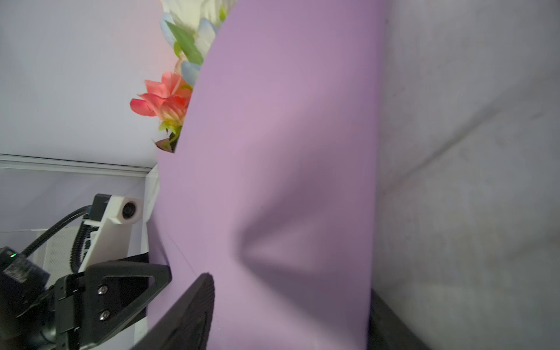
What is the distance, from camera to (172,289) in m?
0.186

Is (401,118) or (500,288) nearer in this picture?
(500,288)

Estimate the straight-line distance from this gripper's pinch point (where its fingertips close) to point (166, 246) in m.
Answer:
0.154

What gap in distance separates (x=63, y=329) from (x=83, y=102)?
0.945 feet

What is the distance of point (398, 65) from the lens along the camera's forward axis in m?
0.080

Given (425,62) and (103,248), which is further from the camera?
(103,248)

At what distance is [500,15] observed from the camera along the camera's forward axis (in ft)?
0.200

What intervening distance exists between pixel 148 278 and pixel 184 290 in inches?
2.48

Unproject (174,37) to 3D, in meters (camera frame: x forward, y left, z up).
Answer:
(0.120, 0.062, 0.076)

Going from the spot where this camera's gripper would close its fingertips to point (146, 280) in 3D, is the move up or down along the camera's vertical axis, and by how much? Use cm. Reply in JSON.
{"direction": "down", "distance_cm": 6.0}

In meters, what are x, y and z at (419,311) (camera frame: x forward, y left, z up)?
(0.074, -0.054, -0.050)

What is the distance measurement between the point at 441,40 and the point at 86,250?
0.332 m

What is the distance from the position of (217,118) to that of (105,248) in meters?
0.214

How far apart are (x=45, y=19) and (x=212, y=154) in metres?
0.234

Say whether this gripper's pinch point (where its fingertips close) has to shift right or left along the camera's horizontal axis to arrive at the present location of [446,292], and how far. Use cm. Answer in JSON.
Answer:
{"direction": "right", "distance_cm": 6.1}

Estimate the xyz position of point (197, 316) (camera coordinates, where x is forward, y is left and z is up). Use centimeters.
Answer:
(7.6, 3.1, -5.3)

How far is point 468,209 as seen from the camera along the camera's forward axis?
66 mm

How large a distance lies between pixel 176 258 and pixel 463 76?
22.6 centimetres

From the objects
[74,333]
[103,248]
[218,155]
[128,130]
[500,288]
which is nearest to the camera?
[500,288]

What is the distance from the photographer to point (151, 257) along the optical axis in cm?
22.5

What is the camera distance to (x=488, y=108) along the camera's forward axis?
0.062 meters

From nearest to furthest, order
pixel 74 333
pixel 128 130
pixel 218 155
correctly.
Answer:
pixel 218 155, pixel 74 333, pixel 128 130

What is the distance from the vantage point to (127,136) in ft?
1.438

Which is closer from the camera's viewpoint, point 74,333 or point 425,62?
point 425,62

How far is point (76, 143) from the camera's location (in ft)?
1.494

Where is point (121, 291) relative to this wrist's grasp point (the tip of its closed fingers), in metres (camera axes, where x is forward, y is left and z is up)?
(0.100, 0.153, -0.063)

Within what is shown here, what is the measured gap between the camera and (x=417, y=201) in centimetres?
7.7
